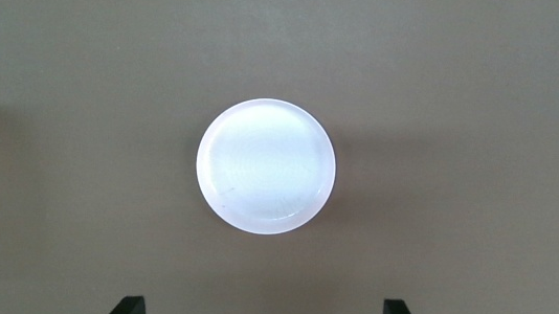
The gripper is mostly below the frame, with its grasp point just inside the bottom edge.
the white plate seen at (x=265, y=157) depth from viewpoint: 553 mm
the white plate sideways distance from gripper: left by 25 mm
